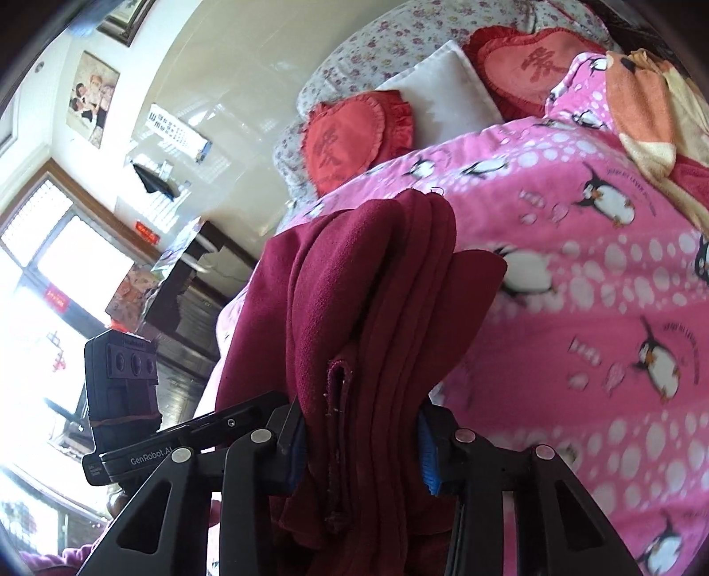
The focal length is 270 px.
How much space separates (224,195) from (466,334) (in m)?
1.783

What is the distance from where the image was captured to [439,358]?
10.2cm

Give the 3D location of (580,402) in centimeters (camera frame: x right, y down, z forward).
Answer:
(13.4, 5.3, 11.6)

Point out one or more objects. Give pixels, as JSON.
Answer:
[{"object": "pink penguin blanket", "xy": [597, 288]}]

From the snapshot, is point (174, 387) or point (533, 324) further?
point (174, 387)

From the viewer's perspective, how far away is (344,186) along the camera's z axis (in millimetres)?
425

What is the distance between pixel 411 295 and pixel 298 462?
0.071 meters

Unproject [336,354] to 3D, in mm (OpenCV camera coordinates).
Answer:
(-7, 14, 94)

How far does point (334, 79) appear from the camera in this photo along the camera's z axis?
0.633 m

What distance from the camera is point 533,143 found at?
0.188 meters

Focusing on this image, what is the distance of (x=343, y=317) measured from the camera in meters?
0.094

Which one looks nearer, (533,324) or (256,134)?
(533,324)

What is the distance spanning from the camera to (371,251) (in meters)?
0.095

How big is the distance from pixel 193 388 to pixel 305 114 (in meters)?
2.356

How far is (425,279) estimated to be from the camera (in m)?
0.098

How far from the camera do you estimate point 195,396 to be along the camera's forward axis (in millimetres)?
2144
